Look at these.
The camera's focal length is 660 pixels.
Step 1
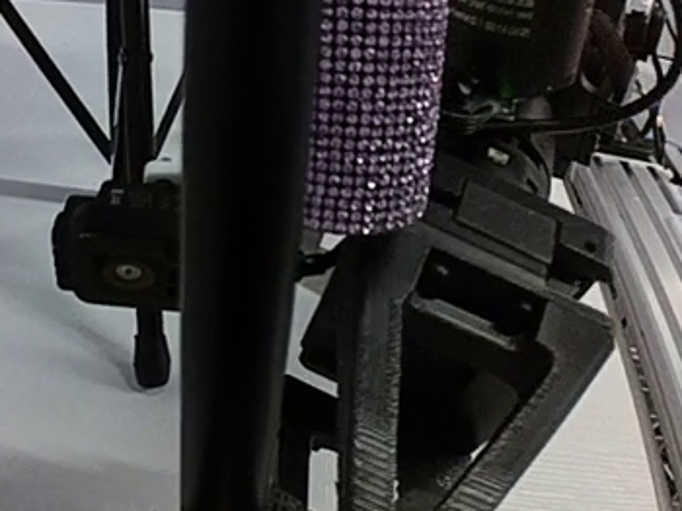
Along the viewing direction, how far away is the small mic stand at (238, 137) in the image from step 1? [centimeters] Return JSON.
{"answer_cm": 5.3}

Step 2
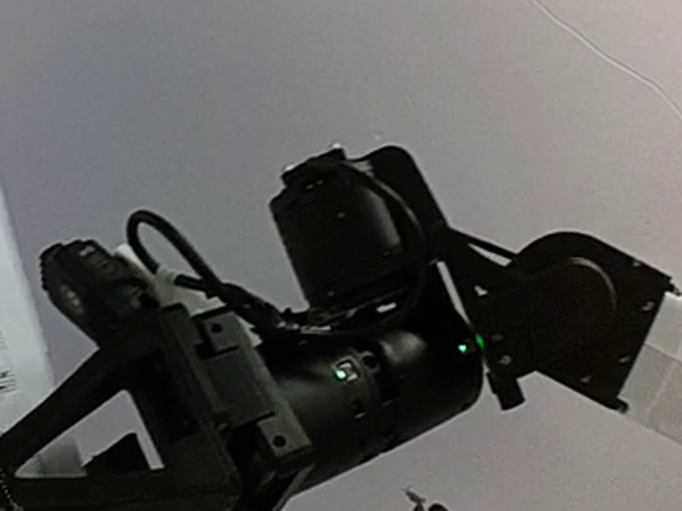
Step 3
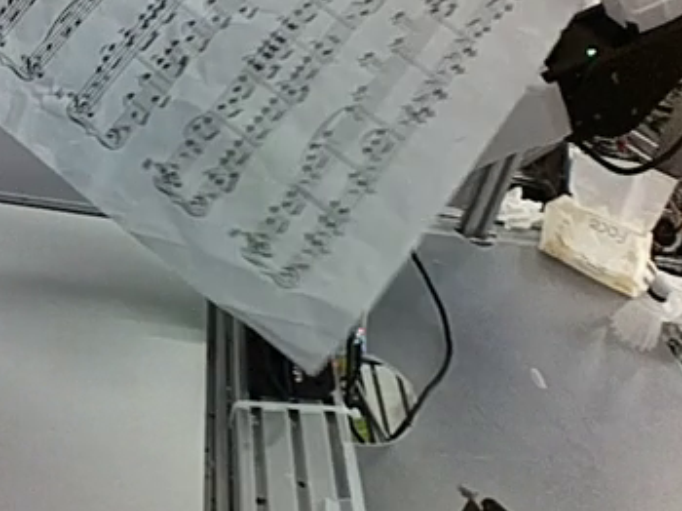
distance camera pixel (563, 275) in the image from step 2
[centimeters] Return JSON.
{"answer_cm": 24.6}

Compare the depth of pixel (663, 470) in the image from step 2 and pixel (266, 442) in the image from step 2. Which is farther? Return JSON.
{"answer": "pixel (663, 470) in the image from step 2"}

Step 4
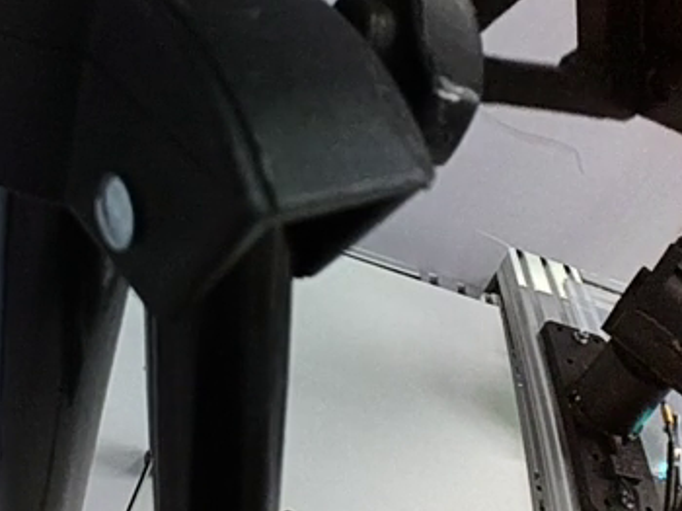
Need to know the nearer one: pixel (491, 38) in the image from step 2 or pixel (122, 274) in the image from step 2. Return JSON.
{"answer": "pixel (122, 274) in the image from step 2"}

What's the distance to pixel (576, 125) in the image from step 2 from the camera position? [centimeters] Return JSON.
{"answer_cm": 45.8}

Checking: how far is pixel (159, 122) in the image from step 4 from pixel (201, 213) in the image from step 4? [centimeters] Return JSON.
{"answer_cm": 0.8}

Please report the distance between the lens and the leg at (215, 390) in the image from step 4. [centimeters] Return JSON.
{"answer_cm": 5.7}

